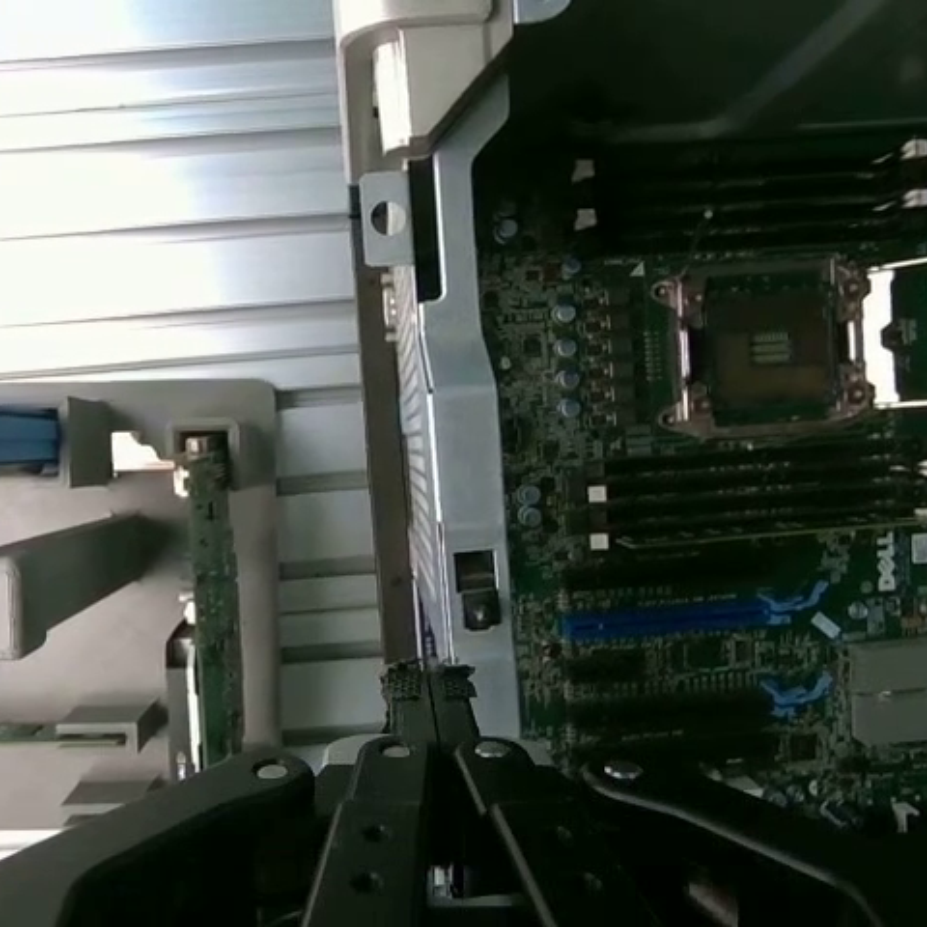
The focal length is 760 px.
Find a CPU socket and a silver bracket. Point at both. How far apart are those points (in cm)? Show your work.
CPU socket: at (767, 333), depth ≈ 33.4 cm
Silver bracket: at (385, 188), depth ≈ 19.8 cm
Gap in the image plane ≈ 17.0 cm
Depth gap = 33.4 − 19.8 = 13.6 cm
Straight-line distance = √(gap in the image plane² + depth gap²) = √(17.0² + 13.6²) = 21.8 cm
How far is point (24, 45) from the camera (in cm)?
34.4
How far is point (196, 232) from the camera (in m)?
0.348
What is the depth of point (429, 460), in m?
0.193
